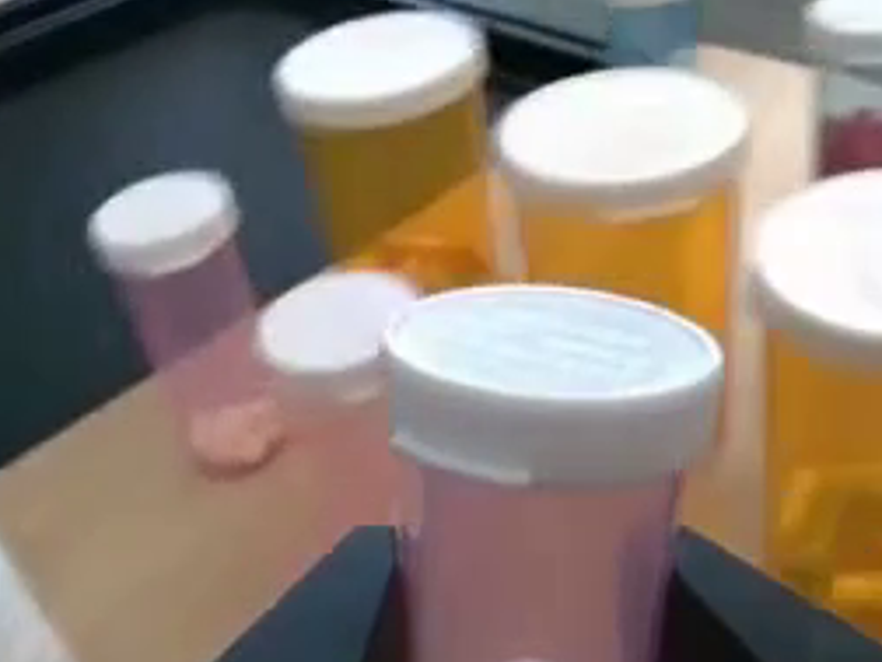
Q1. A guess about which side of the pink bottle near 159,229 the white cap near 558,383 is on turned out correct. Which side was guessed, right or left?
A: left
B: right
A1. B

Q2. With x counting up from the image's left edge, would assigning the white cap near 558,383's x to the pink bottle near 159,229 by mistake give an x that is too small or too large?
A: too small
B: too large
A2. B

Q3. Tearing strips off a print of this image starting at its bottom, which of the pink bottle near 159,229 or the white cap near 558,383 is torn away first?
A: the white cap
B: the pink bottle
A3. A

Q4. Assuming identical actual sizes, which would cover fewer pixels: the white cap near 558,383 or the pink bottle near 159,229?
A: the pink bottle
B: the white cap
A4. A

